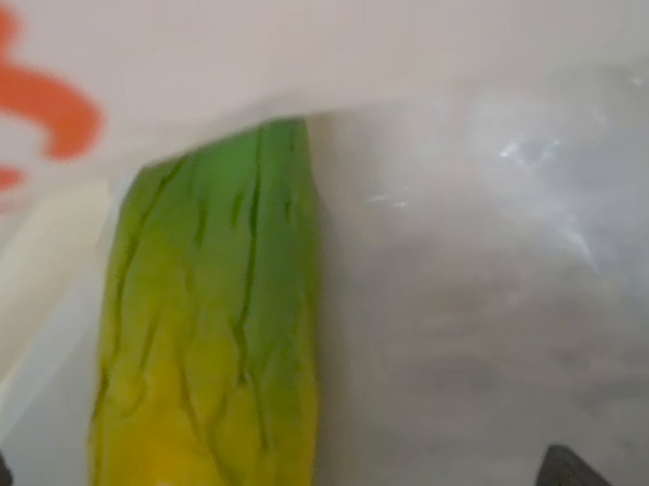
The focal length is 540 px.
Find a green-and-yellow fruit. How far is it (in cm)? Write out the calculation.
Pixel: (208, 360)
Endpoints: (98, 385), (319, 386)
Size in the image = sqrt((319 - 98)^2 + (386 - 385)^2) = 221 px
True size: about 4.8 cm
Distance = focal length * true size / size in the image = 540 * 4.8 / 221 = 11.7 cm
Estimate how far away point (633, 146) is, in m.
0.121
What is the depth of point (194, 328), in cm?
11.2
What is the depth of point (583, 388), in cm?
11.3
